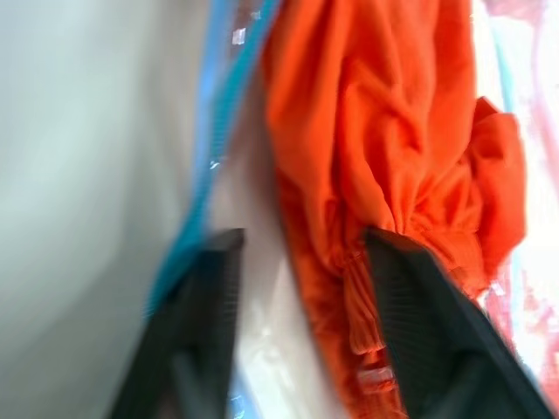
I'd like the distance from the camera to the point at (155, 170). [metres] 0.089 metres.
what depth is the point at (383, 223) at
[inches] 4.0 inches.
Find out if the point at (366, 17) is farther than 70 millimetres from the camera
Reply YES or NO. YES.
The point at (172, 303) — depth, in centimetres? 6.6 centimetres.
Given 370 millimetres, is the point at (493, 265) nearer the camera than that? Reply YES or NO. YES.
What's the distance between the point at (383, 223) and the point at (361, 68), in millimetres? 45 millimetres.
